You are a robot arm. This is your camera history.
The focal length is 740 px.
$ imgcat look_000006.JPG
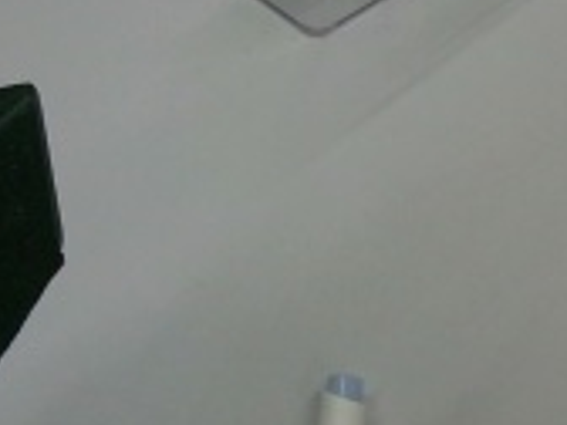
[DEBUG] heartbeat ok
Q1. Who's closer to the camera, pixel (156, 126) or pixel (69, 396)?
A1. Pixel (69, 396)

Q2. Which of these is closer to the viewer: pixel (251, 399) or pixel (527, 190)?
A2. Pixel (251, 399)

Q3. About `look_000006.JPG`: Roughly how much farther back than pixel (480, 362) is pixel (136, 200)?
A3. About 4.4cm

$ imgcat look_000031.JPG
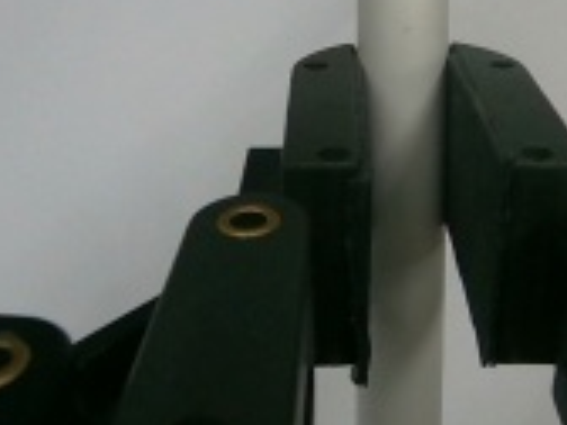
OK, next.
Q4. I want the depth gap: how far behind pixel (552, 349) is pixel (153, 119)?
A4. About 16.0cm

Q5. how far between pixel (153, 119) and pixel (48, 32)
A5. About 5.5cm

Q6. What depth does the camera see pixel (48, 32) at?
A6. About 26.2cm

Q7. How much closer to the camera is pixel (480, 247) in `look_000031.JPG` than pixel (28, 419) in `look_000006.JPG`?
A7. 13.1cm

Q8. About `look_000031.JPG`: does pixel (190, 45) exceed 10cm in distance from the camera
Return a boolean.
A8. True

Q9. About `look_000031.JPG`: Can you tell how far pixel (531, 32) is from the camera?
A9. About 25.1cm

